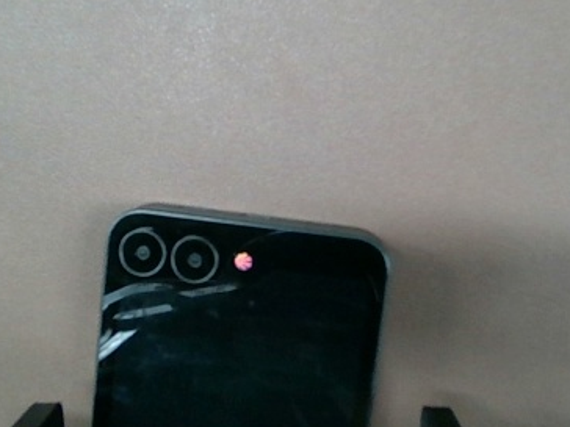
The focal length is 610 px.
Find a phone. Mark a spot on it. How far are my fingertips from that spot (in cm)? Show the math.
Where the fingertips would meet: at (247, 421), depth ≈ 16.4 cm
Phone: at (240, 332), depth ≈ 15.3 cm
Ahead = object depth − fingertip depth = 15.3 − 16.4 = -1.1 cm
Right of the fingertips ≈ -0.1 cm
Down from the fingertips ≈ -2.7 cm
Straight-line distance = √(ahead² + right² + down²) = √((-1.1)² + (-0.1)² + (-2.7)²) = 2.9 cm
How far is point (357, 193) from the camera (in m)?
0.16
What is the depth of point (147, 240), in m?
0.15
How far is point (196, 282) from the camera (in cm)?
15.3
